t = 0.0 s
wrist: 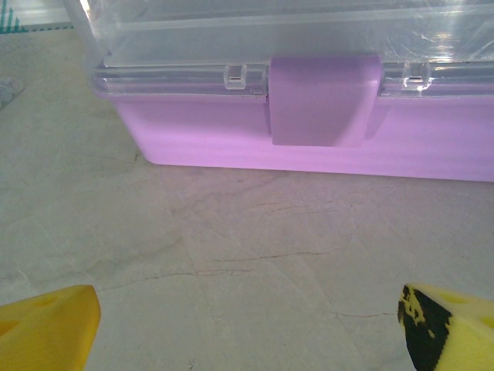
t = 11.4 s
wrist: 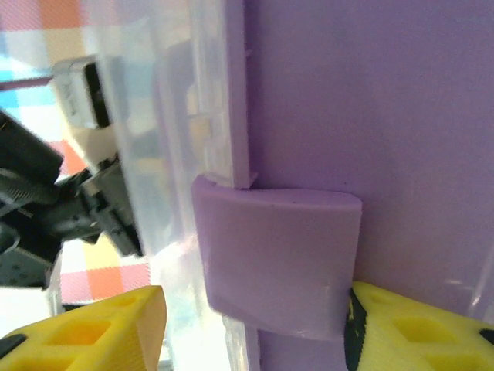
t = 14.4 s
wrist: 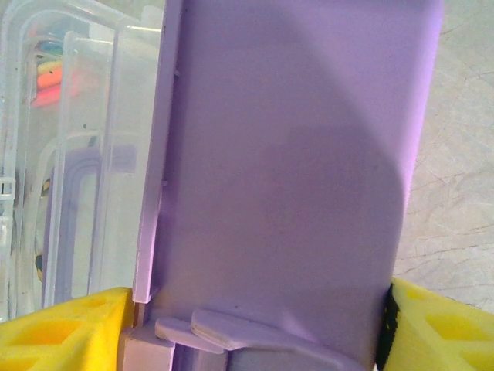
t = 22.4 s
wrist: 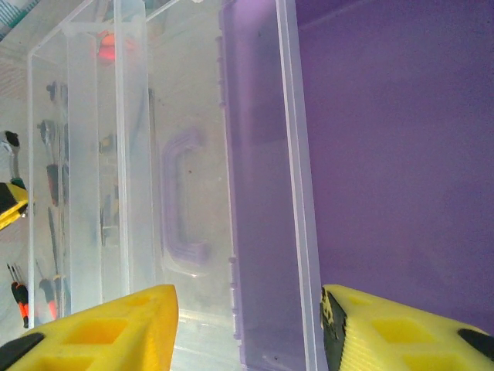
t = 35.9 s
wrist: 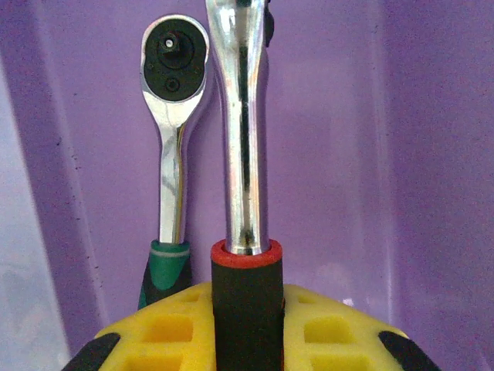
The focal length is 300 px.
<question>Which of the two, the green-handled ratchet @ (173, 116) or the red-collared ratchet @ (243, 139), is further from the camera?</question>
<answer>The green-handled ratchet</answer>
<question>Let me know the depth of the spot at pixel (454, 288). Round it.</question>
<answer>Approximately 12 cm</answer>
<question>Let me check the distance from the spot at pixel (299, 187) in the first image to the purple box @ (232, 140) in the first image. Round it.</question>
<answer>Approximately 5 cm</answer>
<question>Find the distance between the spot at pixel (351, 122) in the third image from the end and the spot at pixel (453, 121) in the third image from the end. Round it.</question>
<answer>Approximately 15 cm</answer>
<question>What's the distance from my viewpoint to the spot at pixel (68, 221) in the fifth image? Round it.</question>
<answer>Approximately 14 cm</answer>
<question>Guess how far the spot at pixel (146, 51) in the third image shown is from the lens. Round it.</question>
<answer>Approximately 30 cm</answer>
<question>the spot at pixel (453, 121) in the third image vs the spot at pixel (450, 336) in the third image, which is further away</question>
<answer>The spot at pixel (453, 121) in the third image</answer>
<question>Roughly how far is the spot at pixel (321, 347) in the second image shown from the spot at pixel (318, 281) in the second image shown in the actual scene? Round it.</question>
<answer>Approximately 3 cm</answer>
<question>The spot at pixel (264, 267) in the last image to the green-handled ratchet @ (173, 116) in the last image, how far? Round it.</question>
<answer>Approximately 7 cm</answer>
